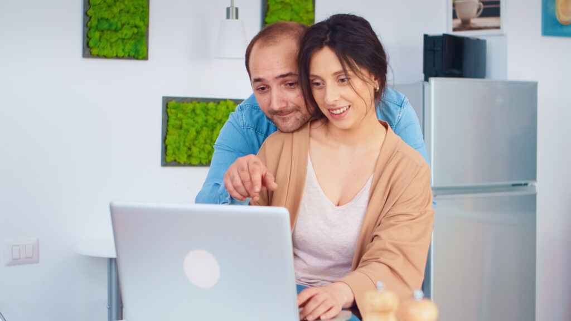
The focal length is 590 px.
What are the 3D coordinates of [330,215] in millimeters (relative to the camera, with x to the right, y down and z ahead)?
(92, 113, 1210)

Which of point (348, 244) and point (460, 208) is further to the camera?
point (460, 208)

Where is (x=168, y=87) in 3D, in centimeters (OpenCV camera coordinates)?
(-60, -38, 303)

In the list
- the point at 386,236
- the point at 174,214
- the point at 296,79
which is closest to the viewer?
the point at 174,214

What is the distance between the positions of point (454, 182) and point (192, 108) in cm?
138

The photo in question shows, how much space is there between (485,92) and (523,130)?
1.10 ft

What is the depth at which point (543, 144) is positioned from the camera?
3479 millimetres

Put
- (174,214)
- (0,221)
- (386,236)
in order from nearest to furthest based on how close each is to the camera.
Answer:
(174,214) → (386,236) → (0,221)

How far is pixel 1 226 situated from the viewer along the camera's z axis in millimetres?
2770

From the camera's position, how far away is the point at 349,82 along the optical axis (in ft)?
3.84

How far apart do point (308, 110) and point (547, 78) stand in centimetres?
266

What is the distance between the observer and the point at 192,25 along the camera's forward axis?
3066mm

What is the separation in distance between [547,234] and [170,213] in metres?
3.22

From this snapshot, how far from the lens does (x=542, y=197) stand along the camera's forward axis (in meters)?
3.47

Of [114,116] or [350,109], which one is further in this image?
[114,116]

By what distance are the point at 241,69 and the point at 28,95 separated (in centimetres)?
107

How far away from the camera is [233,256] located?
2.55 ft

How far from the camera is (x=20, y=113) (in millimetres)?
2789

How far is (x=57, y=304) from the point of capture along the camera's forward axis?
2895 mm

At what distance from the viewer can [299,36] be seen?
53.4 inches

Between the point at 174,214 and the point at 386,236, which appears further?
the point at 386,236

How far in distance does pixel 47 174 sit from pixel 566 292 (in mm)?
3037

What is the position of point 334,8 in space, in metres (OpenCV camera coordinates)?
(0.28, -0.87, 3.35)
